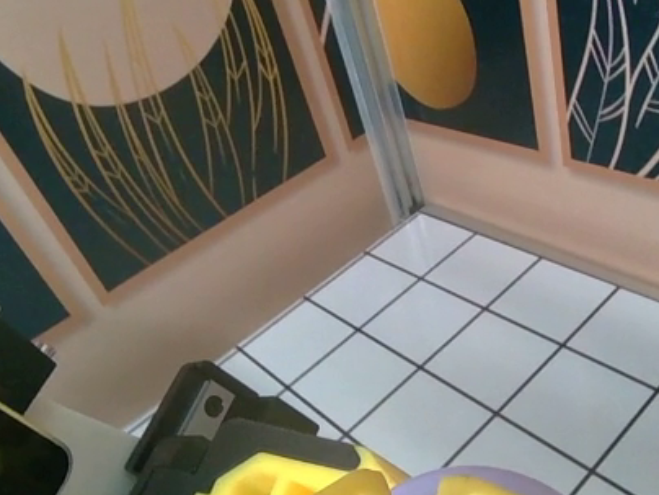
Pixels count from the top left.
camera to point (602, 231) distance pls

roughly 66.7 centimeters

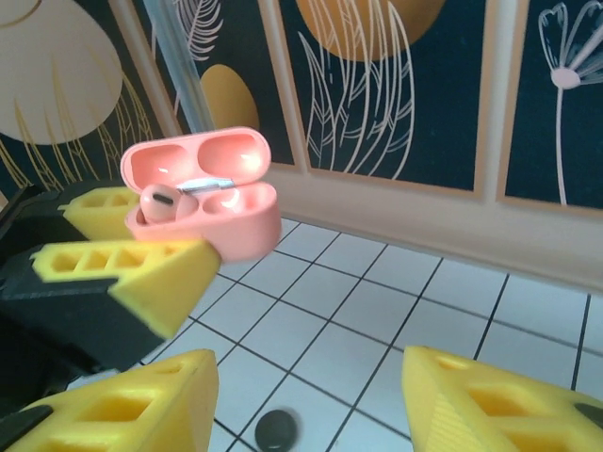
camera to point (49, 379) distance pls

roughly 14.8 centimeters

